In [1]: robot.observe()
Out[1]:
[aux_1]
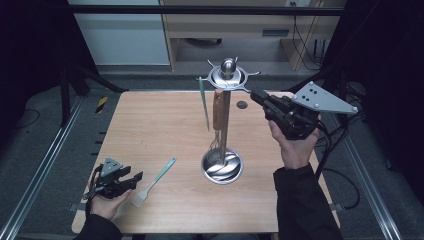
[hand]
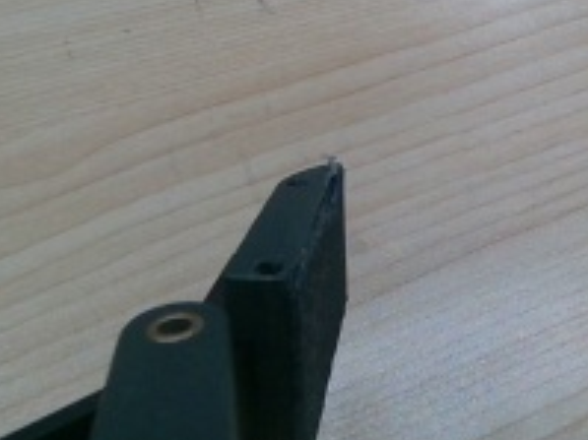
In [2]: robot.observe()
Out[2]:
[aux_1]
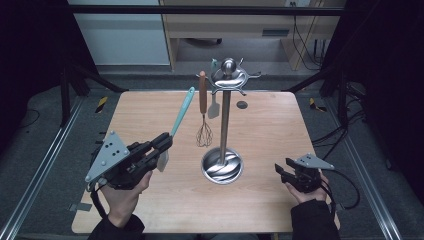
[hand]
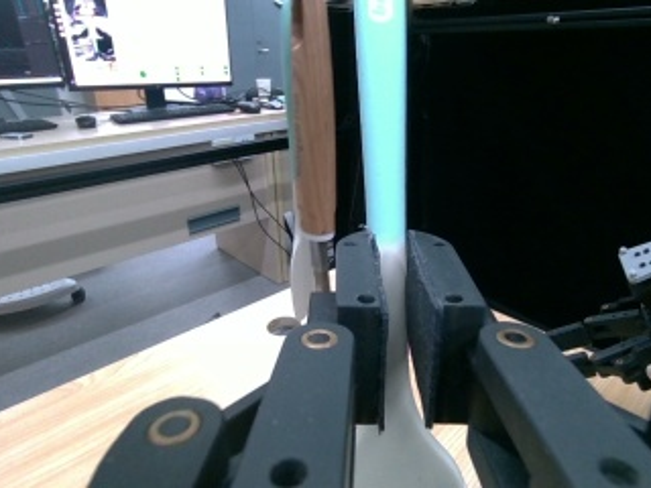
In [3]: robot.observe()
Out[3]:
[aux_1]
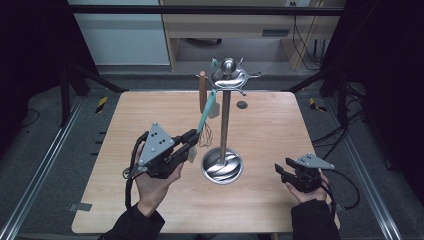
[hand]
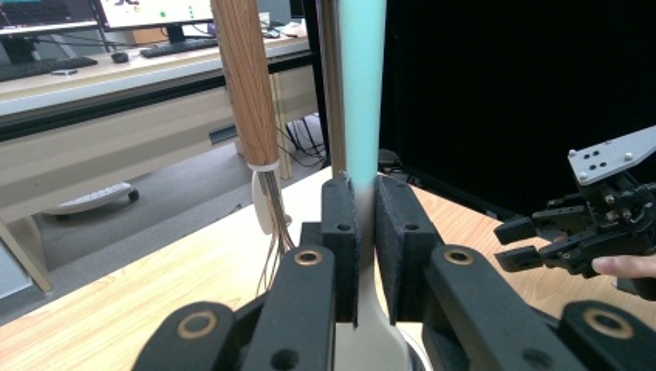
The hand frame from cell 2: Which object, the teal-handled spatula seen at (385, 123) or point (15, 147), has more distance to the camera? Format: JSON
{"estimate": "point (15, 147)"}
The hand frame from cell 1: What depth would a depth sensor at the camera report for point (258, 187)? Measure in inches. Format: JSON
{"estimate_in": 7.3}
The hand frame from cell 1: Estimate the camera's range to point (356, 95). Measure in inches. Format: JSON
{"estimate_in": 7.7}
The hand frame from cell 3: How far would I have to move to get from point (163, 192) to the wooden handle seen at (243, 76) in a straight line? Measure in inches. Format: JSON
{"estimate_in": 77.7}
